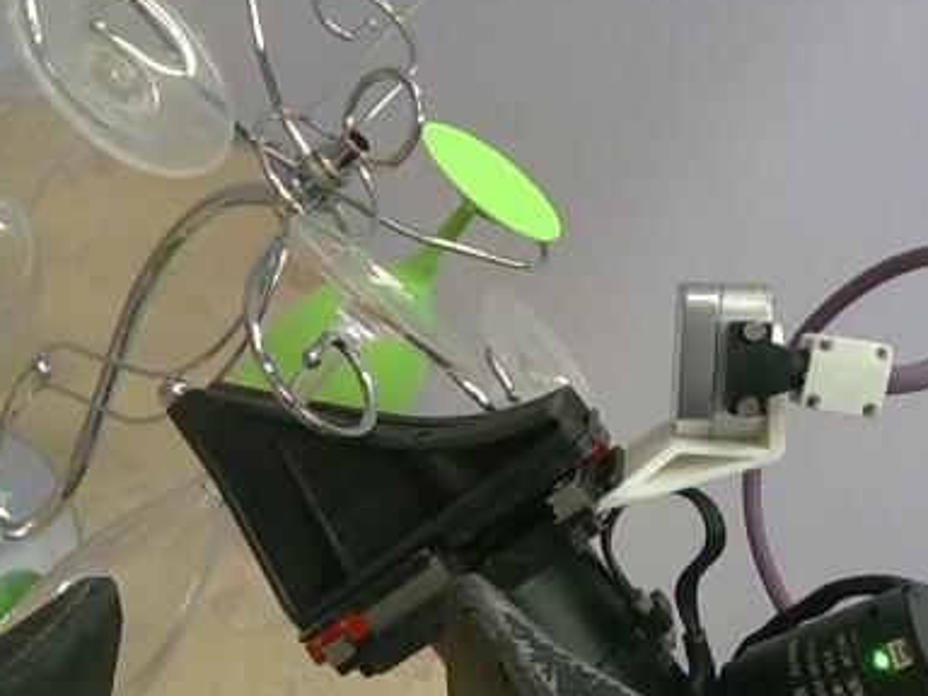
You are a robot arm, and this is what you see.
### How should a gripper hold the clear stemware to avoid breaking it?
Gently, with light pressure

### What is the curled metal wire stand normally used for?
Holding stemmed glasses

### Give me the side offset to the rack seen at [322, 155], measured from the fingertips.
0.6 centimeters right

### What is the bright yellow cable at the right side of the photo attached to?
The cable is purple, not yellow; it joins a white connector block

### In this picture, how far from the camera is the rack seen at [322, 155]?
33.2 centimeters

